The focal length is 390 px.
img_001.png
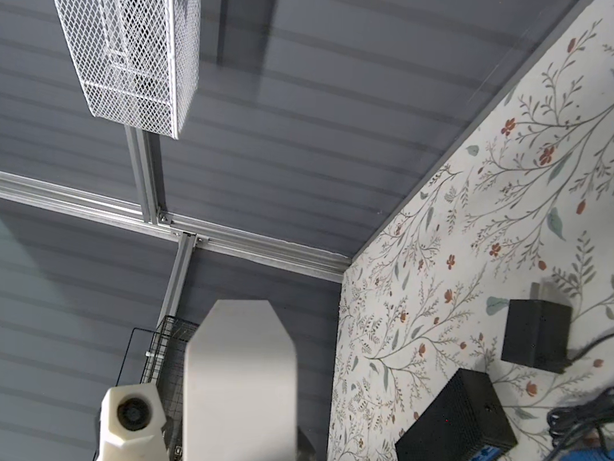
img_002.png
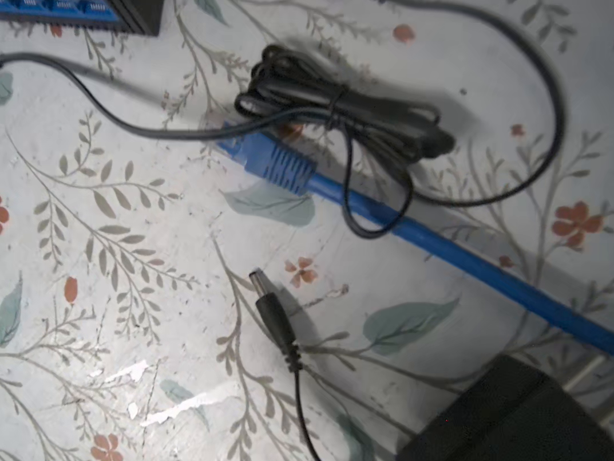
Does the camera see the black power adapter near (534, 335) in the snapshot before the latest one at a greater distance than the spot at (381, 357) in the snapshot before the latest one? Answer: no
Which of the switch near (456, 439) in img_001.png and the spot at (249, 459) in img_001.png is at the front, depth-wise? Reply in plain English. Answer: Should be the spot at (249, 459) in img_001.png.
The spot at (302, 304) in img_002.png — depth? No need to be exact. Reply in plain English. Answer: Looks like 0.14 m.
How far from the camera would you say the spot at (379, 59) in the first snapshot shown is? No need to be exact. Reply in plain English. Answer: Maybe 0.51 m.
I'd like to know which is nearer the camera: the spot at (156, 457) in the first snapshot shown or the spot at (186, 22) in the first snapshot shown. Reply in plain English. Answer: The closer one is the spot at (156, 457) in the first snapshot shown.
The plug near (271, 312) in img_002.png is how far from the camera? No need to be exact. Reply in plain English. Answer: Its depth is about 0.13 m.
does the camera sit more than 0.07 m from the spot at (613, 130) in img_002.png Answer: yes
